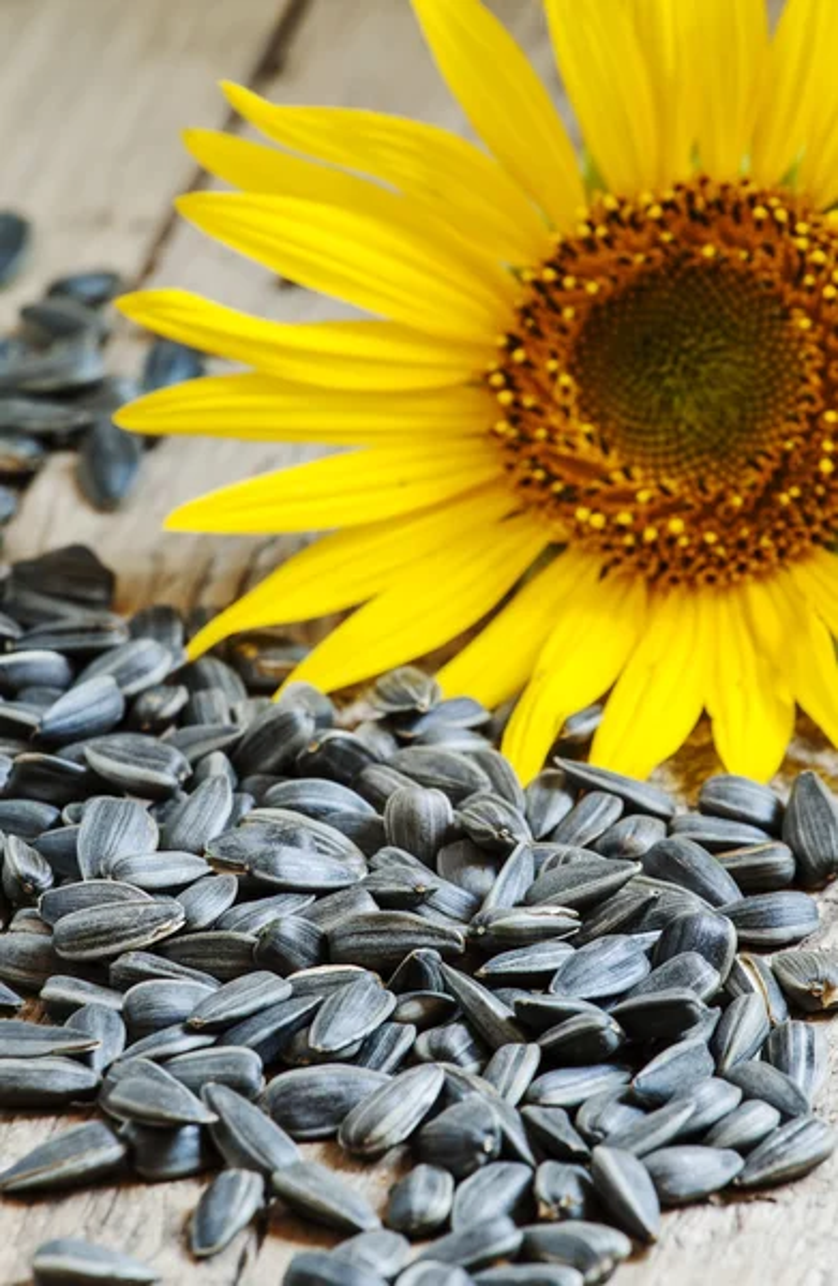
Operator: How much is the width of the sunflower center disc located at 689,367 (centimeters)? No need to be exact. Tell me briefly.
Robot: About 2 cm.
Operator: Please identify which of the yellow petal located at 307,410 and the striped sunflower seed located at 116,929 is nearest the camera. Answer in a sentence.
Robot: The striped sunflower seed is nearer the lens.
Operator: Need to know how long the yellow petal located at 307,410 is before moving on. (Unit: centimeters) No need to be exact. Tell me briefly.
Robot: Somewhere around 3 cm.
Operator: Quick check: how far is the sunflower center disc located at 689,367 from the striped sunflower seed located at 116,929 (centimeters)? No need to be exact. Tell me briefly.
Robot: 8 cm
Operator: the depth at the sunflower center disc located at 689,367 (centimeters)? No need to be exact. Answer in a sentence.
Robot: The depth is 27 cm.
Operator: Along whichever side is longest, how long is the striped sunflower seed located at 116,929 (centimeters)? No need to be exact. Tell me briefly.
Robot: 1 cm.
